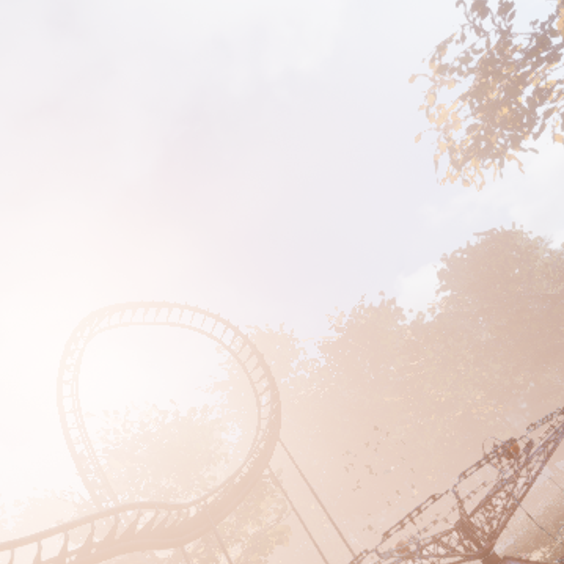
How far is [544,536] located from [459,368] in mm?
52403

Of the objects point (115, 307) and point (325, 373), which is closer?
point (115, 307)

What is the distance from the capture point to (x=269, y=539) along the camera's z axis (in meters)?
37.9

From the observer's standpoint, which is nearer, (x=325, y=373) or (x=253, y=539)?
(x=253, y=539)

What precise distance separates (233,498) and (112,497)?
857cm

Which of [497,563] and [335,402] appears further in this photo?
[335,402]

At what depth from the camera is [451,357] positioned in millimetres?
82269

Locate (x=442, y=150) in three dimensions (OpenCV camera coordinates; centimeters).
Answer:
(1130, -992, 3842)

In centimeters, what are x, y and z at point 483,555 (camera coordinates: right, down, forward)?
(586, 819, 1767)

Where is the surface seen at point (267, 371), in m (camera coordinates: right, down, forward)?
(-1.28, 5.64, 34.00)

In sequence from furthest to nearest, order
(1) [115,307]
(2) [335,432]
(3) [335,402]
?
(3) [335,402]
(2) [335,432]
(1) [115,307]

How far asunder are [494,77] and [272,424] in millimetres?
25117

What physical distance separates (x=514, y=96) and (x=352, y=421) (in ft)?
178

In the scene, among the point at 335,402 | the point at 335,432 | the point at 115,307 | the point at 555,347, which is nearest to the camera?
the point at 115,307

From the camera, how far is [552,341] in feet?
251

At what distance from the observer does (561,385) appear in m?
87.9

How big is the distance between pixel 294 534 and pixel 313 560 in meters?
5.29

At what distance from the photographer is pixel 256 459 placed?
28.1 metres

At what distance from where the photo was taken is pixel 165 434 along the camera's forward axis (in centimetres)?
3824

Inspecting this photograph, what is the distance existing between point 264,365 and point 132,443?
11.5 m

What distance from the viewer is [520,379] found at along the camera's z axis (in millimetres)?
87398

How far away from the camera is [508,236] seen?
7116cm

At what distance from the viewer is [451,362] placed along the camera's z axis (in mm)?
82618
